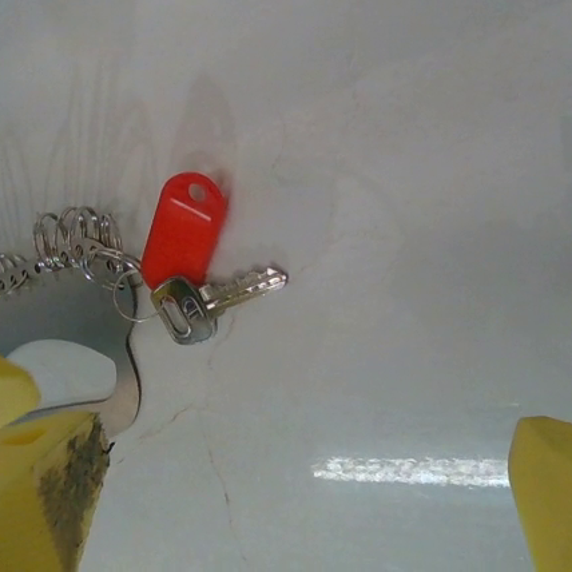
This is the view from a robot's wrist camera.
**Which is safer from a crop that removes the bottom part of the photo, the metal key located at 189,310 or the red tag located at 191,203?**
the red tag

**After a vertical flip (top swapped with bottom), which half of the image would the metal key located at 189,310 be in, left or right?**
left

